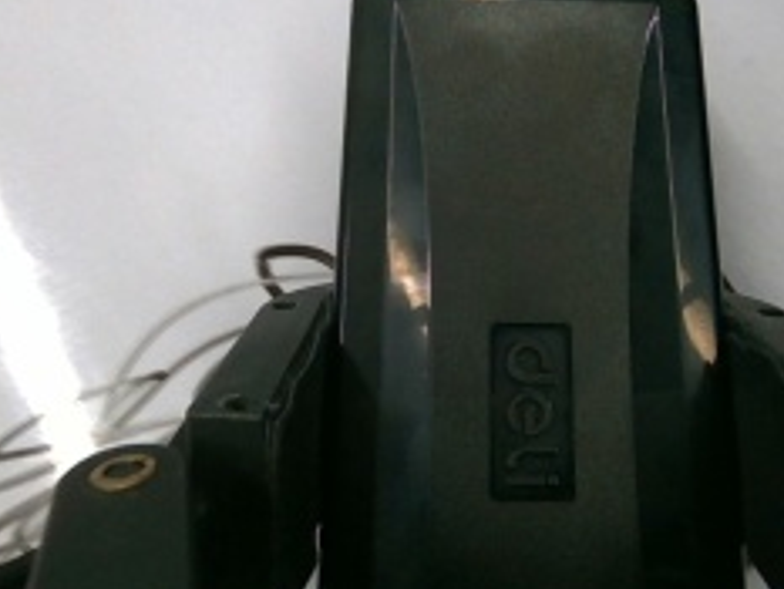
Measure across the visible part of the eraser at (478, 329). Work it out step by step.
Physical span ≈ 4.2 cm
Endpoints: (341, 329), (718, 329)
Span in pixels = 718 - 341 = 377 px
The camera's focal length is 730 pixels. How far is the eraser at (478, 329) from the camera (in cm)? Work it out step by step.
Depth = focal length · physical span / span in pixels = 730 · 4.2 / 377 = 8.1 cm
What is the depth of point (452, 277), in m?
0.080
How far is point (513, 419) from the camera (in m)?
0.076
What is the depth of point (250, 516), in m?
0.065
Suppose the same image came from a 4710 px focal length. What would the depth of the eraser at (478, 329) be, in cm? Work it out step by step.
Depth = focal length · physical span / span in pixels = 4710 · 4.2 / 377 = 52.5 cm
